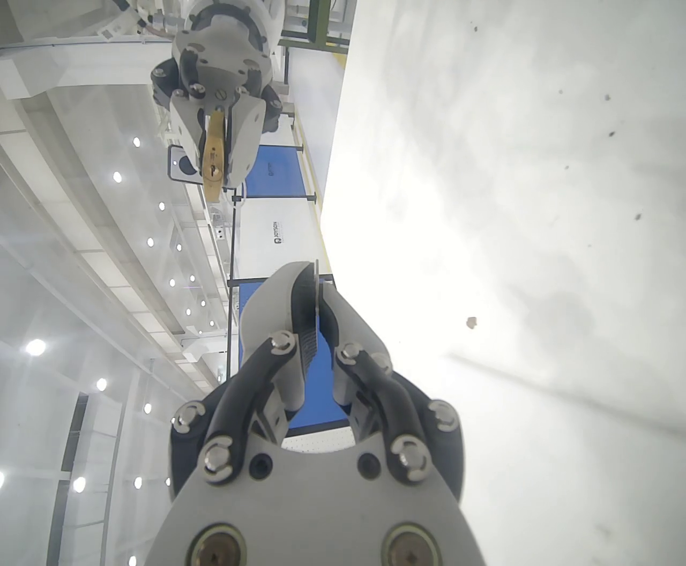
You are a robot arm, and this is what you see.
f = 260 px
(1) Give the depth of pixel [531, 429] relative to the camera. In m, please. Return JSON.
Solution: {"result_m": 0.18}
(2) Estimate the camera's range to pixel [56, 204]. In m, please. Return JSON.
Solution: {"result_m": 3.26}
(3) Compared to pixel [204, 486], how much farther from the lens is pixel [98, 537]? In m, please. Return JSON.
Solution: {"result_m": 2.92}
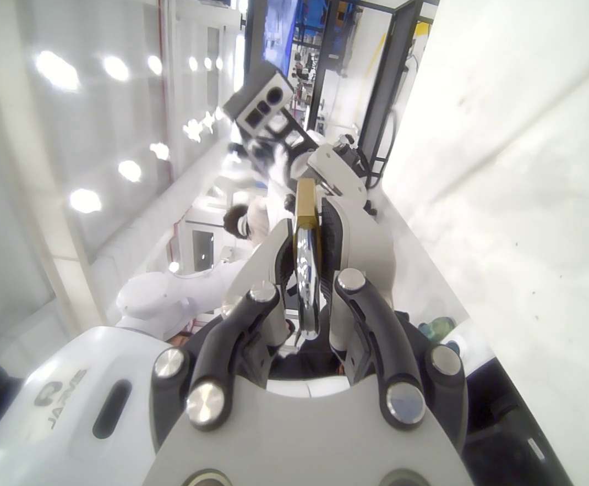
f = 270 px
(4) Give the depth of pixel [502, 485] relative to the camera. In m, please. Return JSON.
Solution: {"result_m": 0.52}
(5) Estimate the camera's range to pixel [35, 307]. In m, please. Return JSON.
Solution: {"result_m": 3.74}
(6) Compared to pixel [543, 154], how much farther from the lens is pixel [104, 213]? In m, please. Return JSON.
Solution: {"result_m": 4.10}
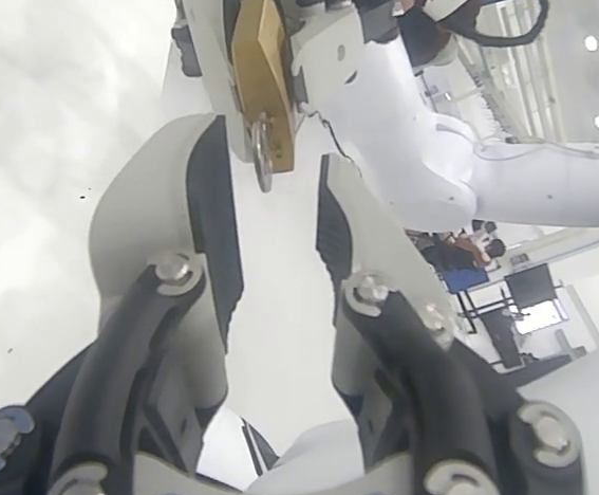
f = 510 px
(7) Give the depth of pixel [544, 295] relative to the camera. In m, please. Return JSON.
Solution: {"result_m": 4.98}
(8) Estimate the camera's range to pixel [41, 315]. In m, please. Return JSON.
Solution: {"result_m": 0.28}
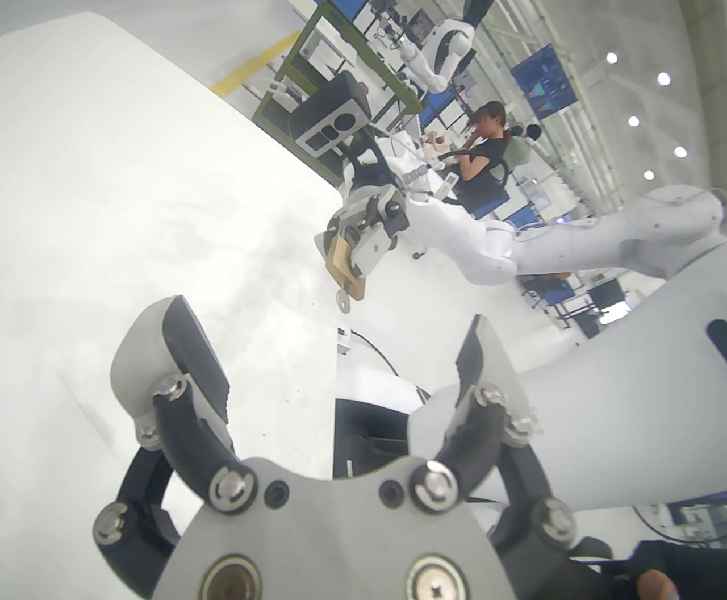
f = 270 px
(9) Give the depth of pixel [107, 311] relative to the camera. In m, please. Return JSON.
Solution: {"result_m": 0.25}
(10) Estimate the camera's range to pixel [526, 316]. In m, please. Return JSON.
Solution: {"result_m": 4.32}
